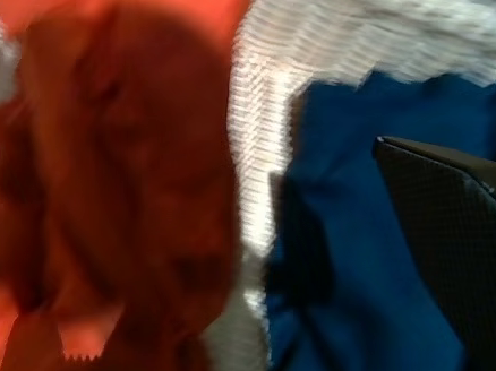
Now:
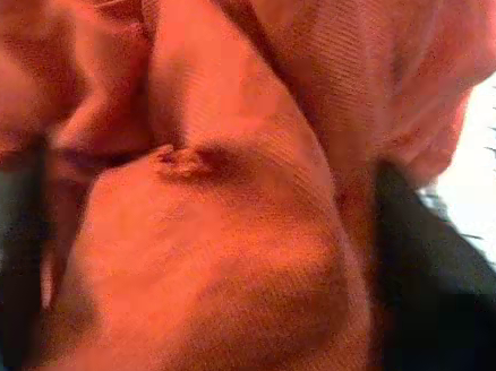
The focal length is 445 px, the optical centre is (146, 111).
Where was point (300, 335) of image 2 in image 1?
out of view
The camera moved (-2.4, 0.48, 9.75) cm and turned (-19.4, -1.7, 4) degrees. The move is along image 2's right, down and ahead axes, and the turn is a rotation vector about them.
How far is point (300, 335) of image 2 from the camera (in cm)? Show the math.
Match in image 1: out of view, so can't triangulate
Depth ≈ 7.7 cm
